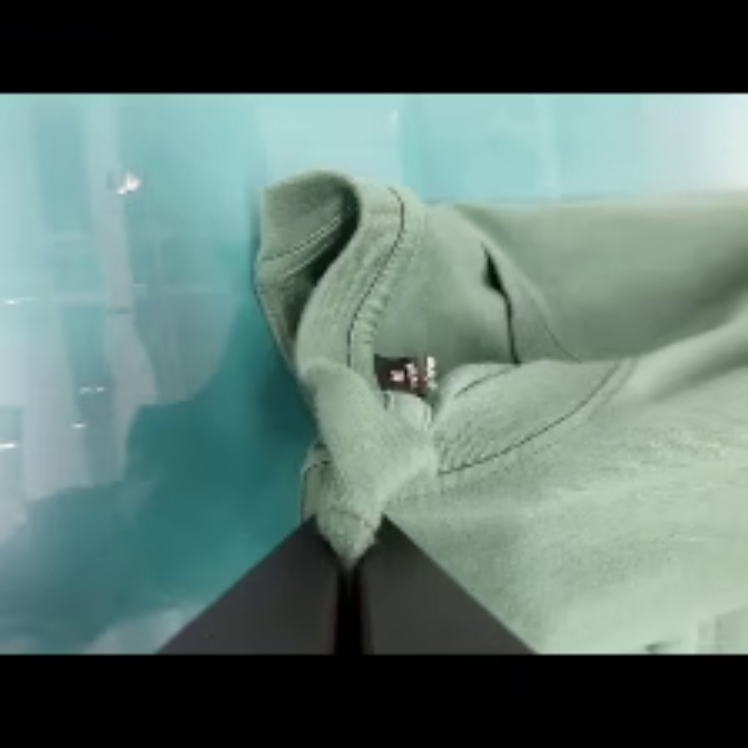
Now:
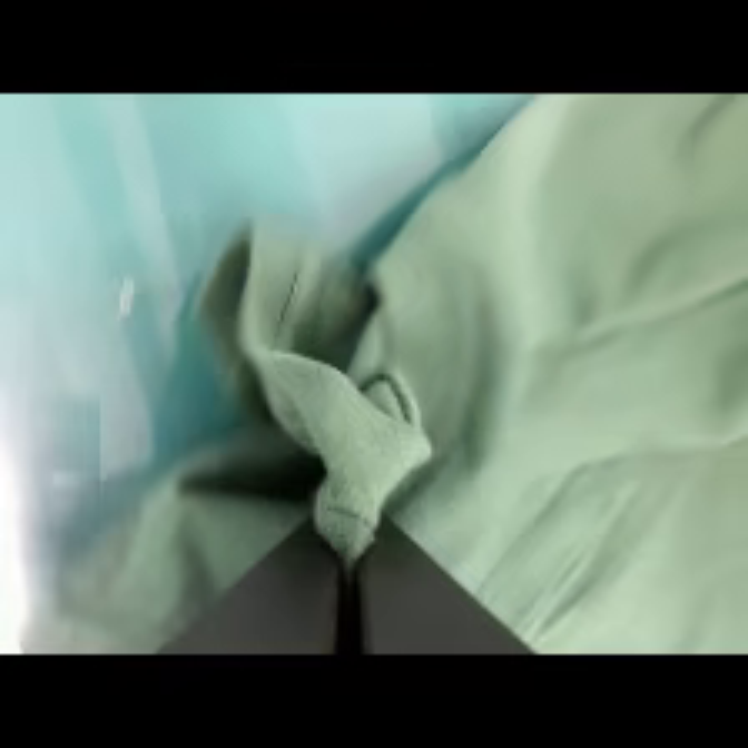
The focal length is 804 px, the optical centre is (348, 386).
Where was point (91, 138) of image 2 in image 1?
out of view
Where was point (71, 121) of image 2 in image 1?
out of view
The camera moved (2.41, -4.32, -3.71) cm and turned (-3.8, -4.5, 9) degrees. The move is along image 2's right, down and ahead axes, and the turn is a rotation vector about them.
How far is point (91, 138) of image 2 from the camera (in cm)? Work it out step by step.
In image 1: out of view, so can't triangulate
Estimated depth: about 28.8 cm
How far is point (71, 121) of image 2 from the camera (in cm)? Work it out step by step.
In image 1: out of view, so can't triangulate
Estimated depth: about 28.7 cm
